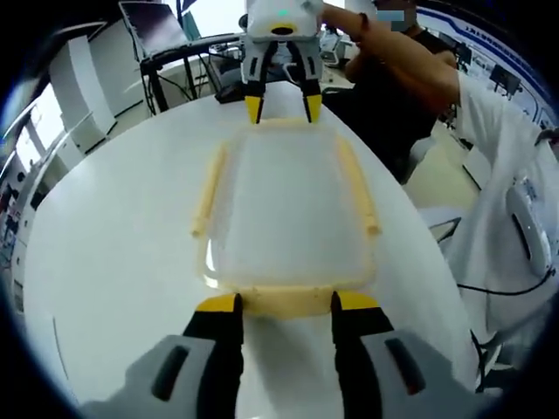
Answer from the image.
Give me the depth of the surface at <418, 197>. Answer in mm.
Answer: 1063 millimeters
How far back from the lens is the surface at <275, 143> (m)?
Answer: 0.215 meters
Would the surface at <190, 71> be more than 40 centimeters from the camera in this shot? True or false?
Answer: true
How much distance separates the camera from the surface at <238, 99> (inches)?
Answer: 11.8 inches
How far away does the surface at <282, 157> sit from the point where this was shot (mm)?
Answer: 199 millimeters
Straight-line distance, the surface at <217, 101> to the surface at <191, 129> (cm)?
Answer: 10.8 centimeters
